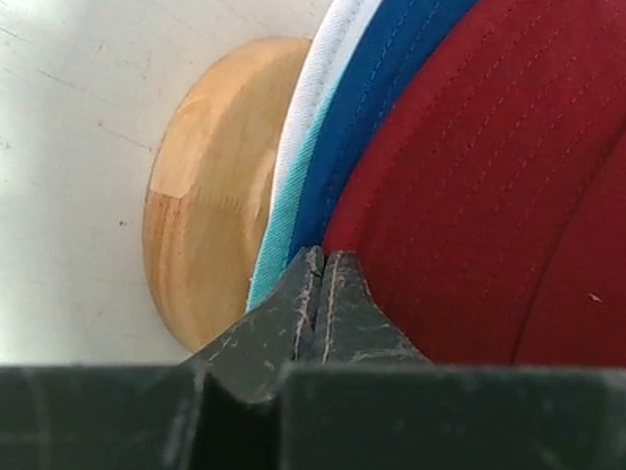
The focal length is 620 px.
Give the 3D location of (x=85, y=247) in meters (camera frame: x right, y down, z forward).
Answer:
(-0.078, 0.004, 0.217)

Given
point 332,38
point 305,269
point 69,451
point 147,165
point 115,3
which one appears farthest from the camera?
point 147,165

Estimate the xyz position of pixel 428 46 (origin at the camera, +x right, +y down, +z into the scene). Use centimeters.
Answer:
(3.2, -5.2, 16.7)

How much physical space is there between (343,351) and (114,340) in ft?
0.560

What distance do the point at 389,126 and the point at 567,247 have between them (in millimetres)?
60

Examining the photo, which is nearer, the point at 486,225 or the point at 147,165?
the point at 486,225

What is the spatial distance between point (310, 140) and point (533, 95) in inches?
2.71

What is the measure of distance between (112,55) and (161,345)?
0.116m

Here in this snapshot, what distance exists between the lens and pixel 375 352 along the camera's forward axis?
0.085m

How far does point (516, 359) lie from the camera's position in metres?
0.161

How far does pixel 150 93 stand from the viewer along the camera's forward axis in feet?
0.730

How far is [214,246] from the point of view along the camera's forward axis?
0.227 meters

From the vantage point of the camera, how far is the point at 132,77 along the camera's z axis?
215 millimetres

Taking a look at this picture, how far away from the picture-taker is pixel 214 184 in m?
0.220

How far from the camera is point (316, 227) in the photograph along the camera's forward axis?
0.152m

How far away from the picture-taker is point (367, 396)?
34mm

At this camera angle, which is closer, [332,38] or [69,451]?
[69,451]
